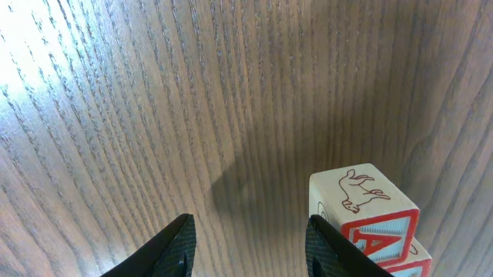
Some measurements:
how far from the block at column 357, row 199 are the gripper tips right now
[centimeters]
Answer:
Close to 4.3 cm.
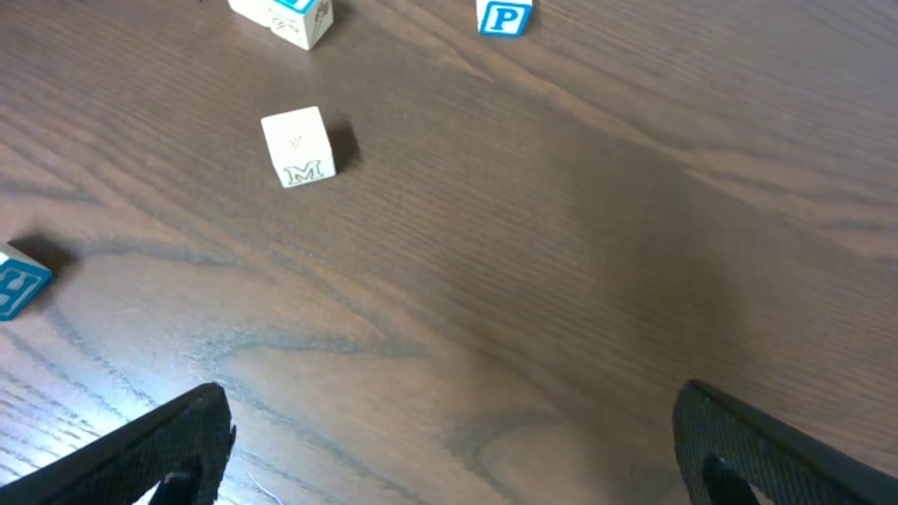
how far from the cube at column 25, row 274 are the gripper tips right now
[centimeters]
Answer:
Close to 23.3 cm.
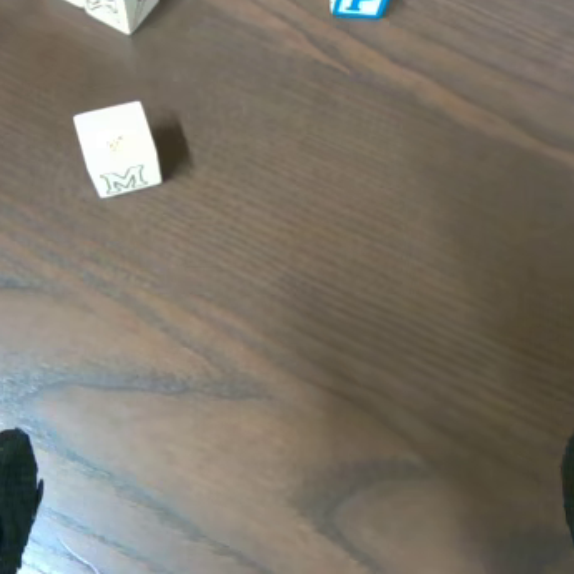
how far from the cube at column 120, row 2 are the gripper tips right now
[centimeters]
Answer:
Close to 25.4 cm.
